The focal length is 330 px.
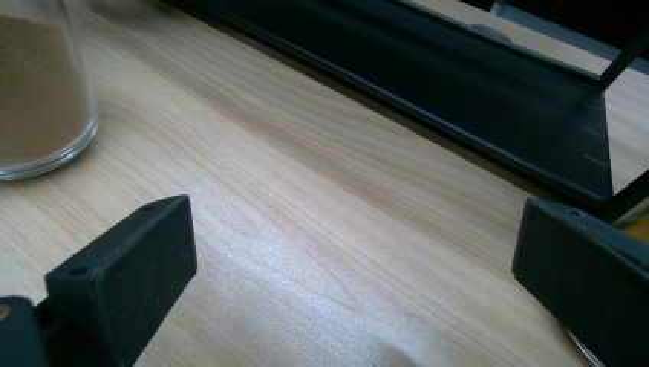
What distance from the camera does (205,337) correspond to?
0.359ft

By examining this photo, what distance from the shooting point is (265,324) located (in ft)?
0.38

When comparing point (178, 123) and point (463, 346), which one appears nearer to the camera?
point (463, 346)

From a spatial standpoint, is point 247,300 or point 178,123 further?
point 178,123

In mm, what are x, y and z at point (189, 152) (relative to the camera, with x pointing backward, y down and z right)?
(-163, -15, -66)

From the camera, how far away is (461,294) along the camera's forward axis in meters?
0.14

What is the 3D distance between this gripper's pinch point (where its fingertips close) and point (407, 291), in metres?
0.05

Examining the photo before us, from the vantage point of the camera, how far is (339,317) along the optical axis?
0.400ft

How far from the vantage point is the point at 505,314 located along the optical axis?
136mm

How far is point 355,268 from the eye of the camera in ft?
0.45

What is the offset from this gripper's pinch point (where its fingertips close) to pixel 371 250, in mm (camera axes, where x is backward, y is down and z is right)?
(-33, 23, 12)

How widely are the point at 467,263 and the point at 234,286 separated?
4.00 inches

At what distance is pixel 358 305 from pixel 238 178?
0.08 m

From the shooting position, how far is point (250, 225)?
142mm

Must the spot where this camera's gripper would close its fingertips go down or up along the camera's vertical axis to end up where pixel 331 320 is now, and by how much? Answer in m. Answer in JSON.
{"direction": "down", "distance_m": 0.043}

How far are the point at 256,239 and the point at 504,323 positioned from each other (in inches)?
4.16

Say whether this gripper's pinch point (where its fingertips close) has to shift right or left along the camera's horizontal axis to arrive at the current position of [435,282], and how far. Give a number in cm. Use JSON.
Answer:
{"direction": "right", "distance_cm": 3.8}

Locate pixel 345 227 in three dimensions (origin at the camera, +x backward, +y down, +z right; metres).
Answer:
(-0.151, 0.020, 0.010)

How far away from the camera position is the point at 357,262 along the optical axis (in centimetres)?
14.0

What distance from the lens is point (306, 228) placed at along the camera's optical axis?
5.78 inches

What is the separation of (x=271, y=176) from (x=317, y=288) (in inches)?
2.37

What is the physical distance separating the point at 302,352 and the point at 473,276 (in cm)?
8.3

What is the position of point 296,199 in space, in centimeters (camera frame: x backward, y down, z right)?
(-15.7, 0.8, -1.3)

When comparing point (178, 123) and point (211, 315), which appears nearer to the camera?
point (211, 315)
